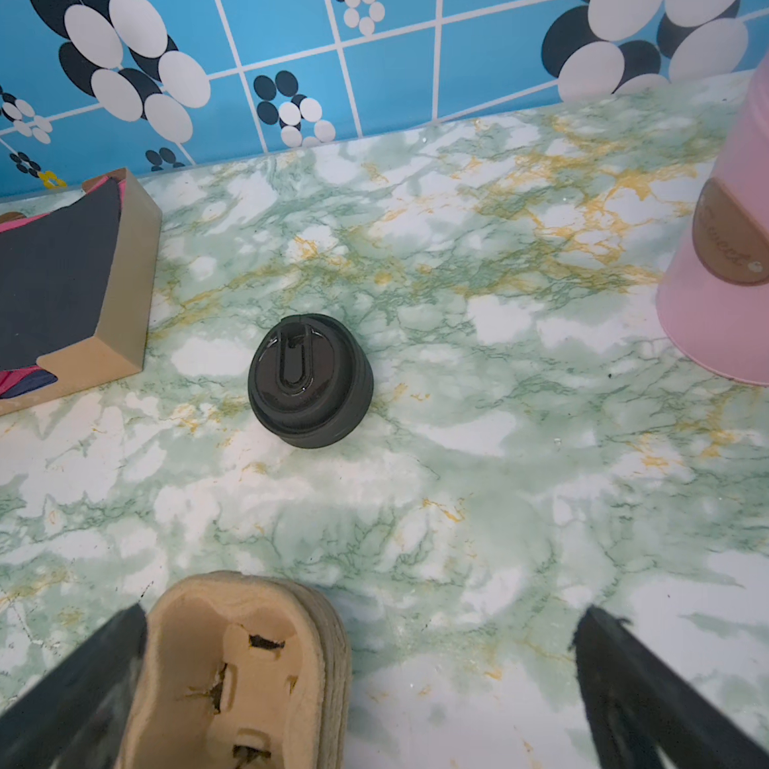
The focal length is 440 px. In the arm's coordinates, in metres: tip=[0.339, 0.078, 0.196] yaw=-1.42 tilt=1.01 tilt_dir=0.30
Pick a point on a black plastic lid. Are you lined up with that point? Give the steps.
Black plastic lid: pixel (310, 381)
Where the gripper would land if lowered straight down: (427, 652)
Gap right in the picture ≈ -0.062 m
Gap up in the picture ≈ 0.149 m
Picture right, in the arm's axes = (cos(yaw), sin(yaw)) = (cos(-1.42), sin(-1.42)) = (0.150, -0.989)
Picture up, in the arm's axes = (-sin(yaw), cos(yaw)) = (0.989, 0.150)
Move = gap right × picture right + gap up × picture up = -0.062 × (0.150, -0.989) + 0.149 × (0.989, 0.150) = (0.138, 0.084) m
New position = tip + move = (0.339, 0.078) + (0.138, 0.084) = (0.477, 0.162) m
Length of the move = √(0.138² + 0.084²) = 0.162 m
Lined up (within 0.02 m)? 0.162 ≥ 0.02, so no
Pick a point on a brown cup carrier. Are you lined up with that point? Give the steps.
Brown cup carrier: pixel (239, 707)
Where the gripper would land if lowered straight down: (427, 652)
Gap right in the picture ≈ -0.097 m
Gap up in the picture ≈ -0.024 m
Picture right, in the arm's axes = (cos(yaw), sin(yaw)) = (cos(-1.42), sin(-1.42)) = (0.150, -0.989)
Picture up, in the arm's axes = (-sin(yaw), cos(yaw)) = (0.989, 0.150)
Move = gap right × picture right + gap up × picture up = -0.097 × (0.150, -0.989) + (-0.024) × (0.989, 0.150) = (-0.038, 0.092) m
New position = tip + move = (0.339, 0.078) + (-0.038, 0.092) = (0.301, 0.170) m
Length of the move = √((-0.038)² + 0.092²) = 0.100 m
Lined up (within 0.02 m)? 0.100 ≥ 0.02, so no
